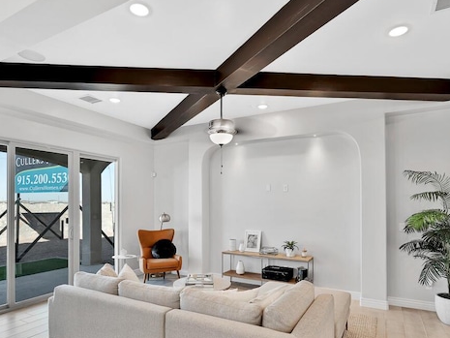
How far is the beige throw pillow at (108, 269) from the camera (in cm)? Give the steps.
Edge pixels: (96, 272), (117, 275)
Real size ~ 20.5 cm
Size in the image = sqrt((117 - 96)**2 + (275 - 272)**2) = 21 px
Focal length ~ 310 px
Depth = focal length * real size / size in the image = 310 * 20.5 / 21 = 302.6 cm
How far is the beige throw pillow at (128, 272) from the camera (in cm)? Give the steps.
Edge pixels: (117, 275), (140, 280)
Real size ~ 21.4 cm
Size in the image = sqrt((140 - 117)**2 + (280 - 275)**2) = 24 px
Depth = focal length * real size / size in the image = 310 * 21.4 / 24 = 276.4 cm
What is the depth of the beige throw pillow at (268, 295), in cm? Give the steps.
Edge pixels: (250, 302), (290, 285)
Real size ~ 32.9 cm
Size in the image = sqrt((290 - 250)**2 + (302 - 285)**2) = 43 px
Depth = focal length * real size / size in the image = 310 * 32.9 / 43 = 237.2 cm
